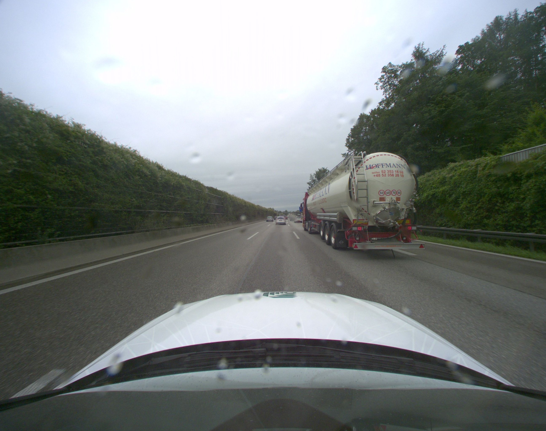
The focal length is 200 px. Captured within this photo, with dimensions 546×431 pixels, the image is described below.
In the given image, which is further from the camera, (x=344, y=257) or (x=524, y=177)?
(x=524, y=177)

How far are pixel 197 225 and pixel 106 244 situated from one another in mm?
9693

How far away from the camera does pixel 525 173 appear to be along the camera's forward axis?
8572 millimetres

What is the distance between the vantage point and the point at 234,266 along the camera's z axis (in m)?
6.31

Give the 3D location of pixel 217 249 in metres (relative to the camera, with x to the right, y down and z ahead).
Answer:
(-2.82, 1.64, 9.72)

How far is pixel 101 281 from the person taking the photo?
4.94 meters

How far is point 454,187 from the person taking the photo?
12.2 metres

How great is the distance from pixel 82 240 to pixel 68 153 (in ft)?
9.44

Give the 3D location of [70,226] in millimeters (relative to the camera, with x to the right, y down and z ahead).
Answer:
(-7012, 416, 6928)

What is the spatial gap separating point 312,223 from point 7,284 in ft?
47.2

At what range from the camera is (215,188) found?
23.5 metres

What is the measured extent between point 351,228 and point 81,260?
952cm

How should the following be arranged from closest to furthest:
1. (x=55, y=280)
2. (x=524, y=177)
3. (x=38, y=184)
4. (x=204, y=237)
(x=55, y=280) < (x=38, y=184) < (x=524, y=177) < (x=204, y=237)

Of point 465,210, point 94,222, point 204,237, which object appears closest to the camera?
point 94,222

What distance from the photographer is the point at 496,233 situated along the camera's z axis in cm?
872

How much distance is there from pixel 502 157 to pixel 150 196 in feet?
62.1

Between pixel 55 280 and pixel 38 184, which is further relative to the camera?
pixel 38 184

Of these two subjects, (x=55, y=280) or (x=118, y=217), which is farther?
(x=118, y=217)

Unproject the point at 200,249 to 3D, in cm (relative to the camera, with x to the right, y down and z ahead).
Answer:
(-357, 163, 956)

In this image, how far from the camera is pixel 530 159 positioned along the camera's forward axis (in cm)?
866

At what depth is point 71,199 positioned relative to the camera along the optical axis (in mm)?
7061

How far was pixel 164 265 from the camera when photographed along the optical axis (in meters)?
6.56

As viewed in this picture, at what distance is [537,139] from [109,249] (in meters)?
19.0
